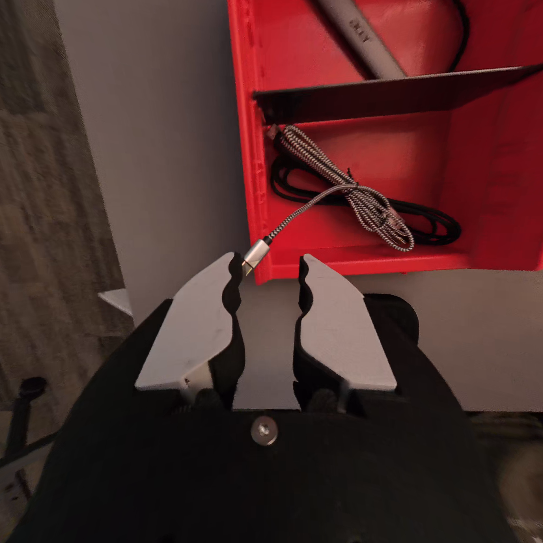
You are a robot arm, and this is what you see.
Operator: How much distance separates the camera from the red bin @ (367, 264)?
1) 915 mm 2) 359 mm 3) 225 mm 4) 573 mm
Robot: 3)
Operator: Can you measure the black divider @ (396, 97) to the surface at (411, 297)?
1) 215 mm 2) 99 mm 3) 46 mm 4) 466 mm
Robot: 1)
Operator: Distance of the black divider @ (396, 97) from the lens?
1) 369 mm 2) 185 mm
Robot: 2)
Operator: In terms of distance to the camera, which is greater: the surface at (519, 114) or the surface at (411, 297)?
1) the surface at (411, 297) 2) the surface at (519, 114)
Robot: 1)
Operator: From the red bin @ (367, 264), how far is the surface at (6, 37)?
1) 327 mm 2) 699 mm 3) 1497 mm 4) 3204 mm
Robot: 3)
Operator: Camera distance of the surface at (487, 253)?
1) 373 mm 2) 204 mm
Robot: 2)
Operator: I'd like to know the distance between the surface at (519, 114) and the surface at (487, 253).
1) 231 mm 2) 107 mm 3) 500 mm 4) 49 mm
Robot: 2)
